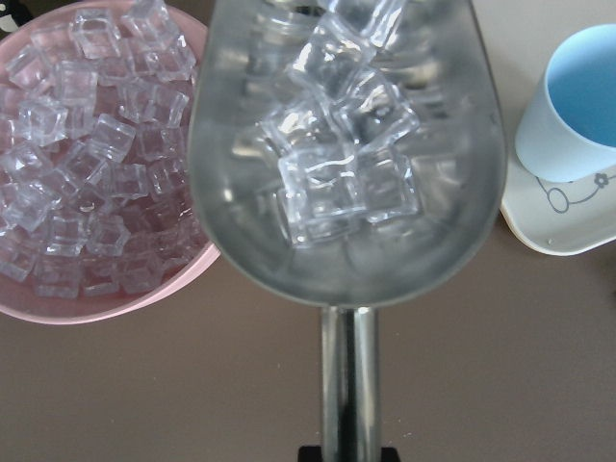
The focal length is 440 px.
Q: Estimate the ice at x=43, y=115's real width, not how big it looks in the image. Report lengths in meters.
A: Width-wise, the ice at x=43, y=115 comes in at 0.029 m.
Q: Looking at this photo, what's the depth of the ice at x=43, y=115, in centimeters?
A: In this image, the depth of the ice at x=43, y=115 is roughly 28.6 cm.
